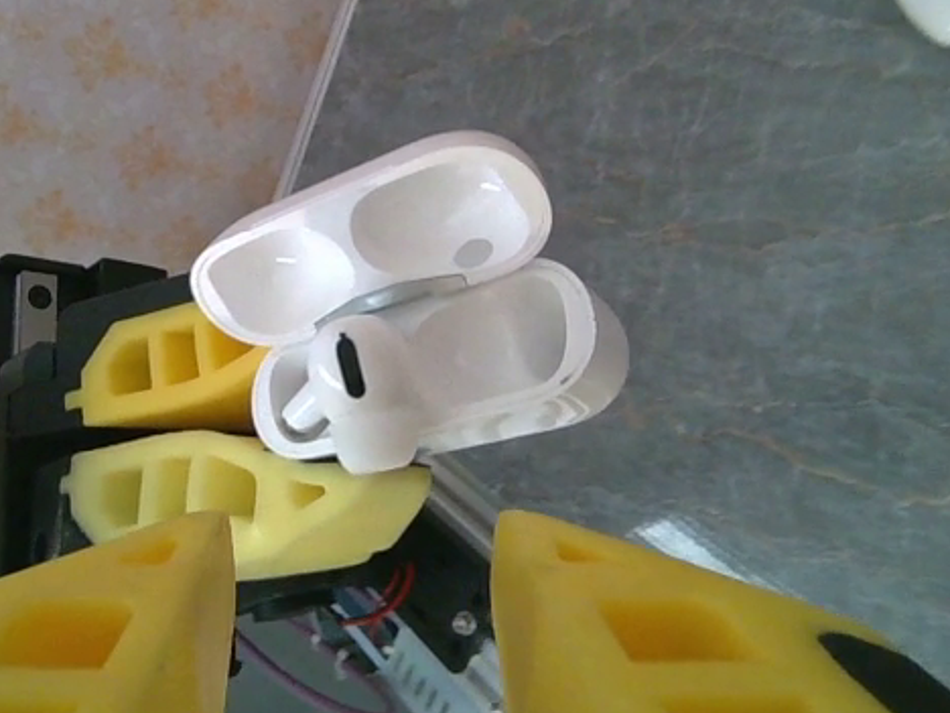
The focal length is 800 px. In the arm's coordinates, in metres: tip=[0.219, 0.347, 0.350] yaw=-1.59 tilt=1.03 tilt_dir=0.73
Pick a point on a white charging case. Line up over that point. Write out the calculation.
White charging case: at (423, 236)
Going straight down, the gripper lands: right of the image
Error right in the image ≈ -0.007 m
Error up in the image ≈ 0.042 m
Image right, in the arm's axes = (cos(yaw), sin(yaw)) = (cos(-1.59), sin(-1.59)) = (-0.019, -1.000)
Image up, in the arm's axes = (-sin(yaw), cos(yaw)) = (1.000, -0.019)
Move = error right * image right + error up * image up = -0.007 * (-0.019, -1.000) + 0.042 * (1.000, -0.019) = (0.042, 0.006) m
Goal = tip + move = (0.219, 0.347) + (0.042, 0.006) = (0.261, 0.353) m
Length of the move = sqrt(0.042^2 + 0.006^2) = 0.042 m
Lined up before moving (within 0.02 m)? 0.042 >= 0.02, so no
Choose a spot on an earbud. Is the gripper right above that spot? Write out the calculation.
Earbud: at (364, 389)
Going straight down, the gripper lands: right of the image
Error right in the image ≈ -0.013 m
Error up in the image ≈ 0.020 m
Image right, in the arm's axes = (cos(yaw), sin(yaw)) = (cos(-1.59), sin(-1.59)) = (-0.019, -1.000)
Image up, in the arm's axes = (-sin(yaw), cos(yaw)) = (1.000, -0.019)
Move = error right * image right + error up * image up = -0.013 * (-0.019, -1.000) + 0.020 * (1.000, -0.019) = (0.020, 0.013) m
Goal = tip + move = (0.219, 0.347) + (0.020, 0.013) = (0.239, 0.360) m
Length of the move = sqrt(0.020^2 + 0.013^2) = 0.024 m
Lined up (within 0.02 m)? 0.024 >= 0.02, so no
